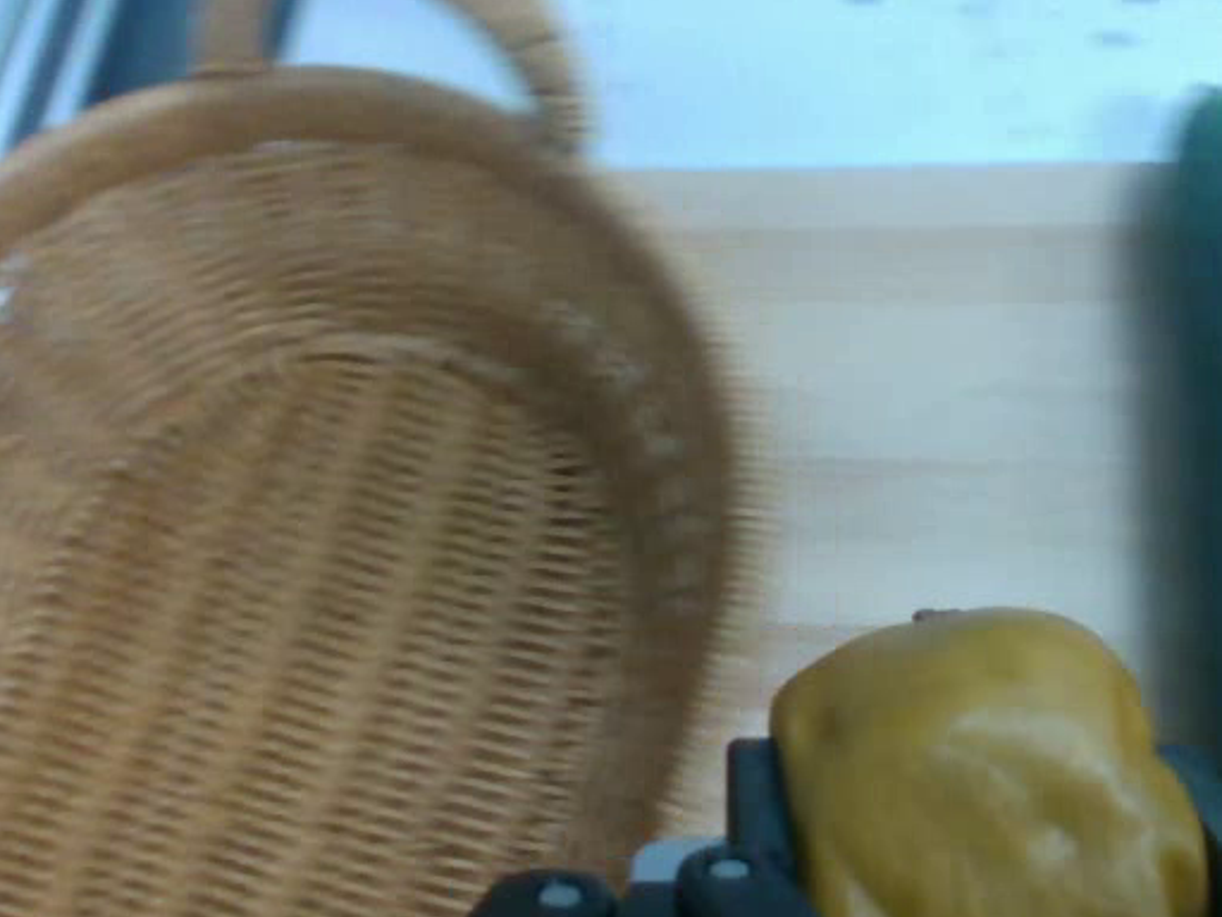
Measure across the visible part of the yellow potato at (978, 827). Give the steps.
Actual size: about 4.2 cm
Endpoints: (800, 838), (1200, 815)
Apparent size = sqrt((1200 - 800)^2 + (838 - 815)^2) = 401 px
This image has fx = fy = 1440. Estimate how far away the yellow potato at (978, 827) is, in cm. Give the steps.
Distance = focal length * actual size / apparent size = 1440 * 4.2 / 401 = 15.1 cm
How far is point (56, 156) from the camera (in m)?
0.379
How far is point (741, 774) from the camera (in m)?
0.167
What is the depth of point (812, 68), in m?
0.431
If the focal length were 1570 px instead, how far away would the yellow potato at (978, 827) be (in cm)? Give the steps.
Distance = focal length * actual size / apparent size = 1570 * 4.2 / 401 = 16.4 cm
